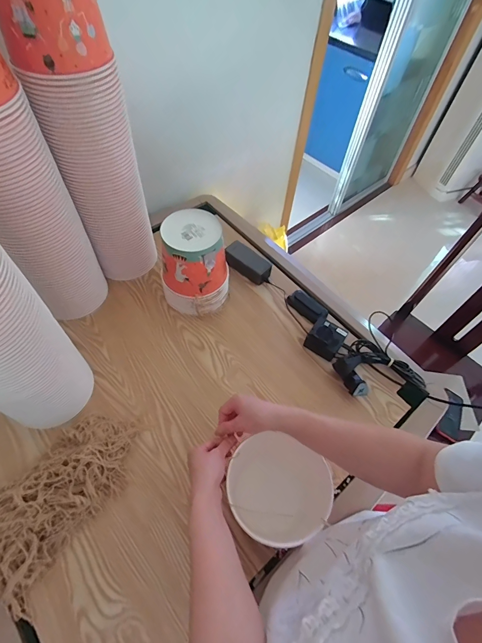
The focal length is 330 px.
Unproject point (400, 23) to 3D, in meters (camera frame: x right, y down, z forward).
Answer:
(0.799, -1.498, 1.674)

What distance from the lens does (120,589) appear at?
0.536 metres

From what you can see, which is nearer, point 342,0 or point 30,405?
point 30,405

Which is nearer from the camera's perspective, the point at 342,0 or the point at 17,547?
the point at 17,547

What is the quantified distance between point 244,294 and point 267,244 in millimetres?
200

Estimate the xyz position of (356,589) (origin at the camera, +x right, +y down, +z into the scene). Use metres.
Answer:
(0.100, 0.233, 0.290)

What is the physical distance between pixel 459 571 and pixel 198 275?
24.43 inches

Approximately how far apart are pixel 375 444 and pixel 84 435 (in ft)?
1.628

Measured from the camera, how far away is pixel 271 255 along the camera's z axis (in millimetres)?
963

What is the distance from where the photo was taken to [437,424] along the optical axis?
1.043m

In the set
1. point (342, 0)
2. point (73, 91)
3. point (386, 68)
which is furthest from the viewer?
point (342, 0)

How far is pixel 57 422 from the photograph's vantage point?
2.134ft

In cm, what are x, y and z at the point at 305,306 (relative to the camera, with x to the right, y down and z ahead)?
(16.2, -3.7, 83.4)

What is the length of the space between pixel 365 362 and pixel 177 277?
47.4cm

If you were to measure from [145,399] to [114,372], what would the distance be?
0.097 metres

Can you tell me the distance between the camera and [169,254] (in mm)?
695

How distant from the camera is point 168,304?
2.768 ft

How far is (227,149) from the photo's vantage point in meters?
1.389

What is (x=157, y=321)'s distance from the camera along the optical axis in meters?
0.815

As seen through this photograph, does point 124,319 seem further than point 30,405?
Yes

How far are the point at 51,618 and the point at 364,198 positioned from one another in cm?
252.4

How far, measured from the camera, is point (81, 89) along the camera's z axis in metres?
0.568

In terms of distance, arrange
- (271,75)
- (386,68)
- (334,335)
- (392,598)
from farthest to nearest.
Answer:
1. (386,68)
2. (271,75)
3. (334,335)
4. (392,598)
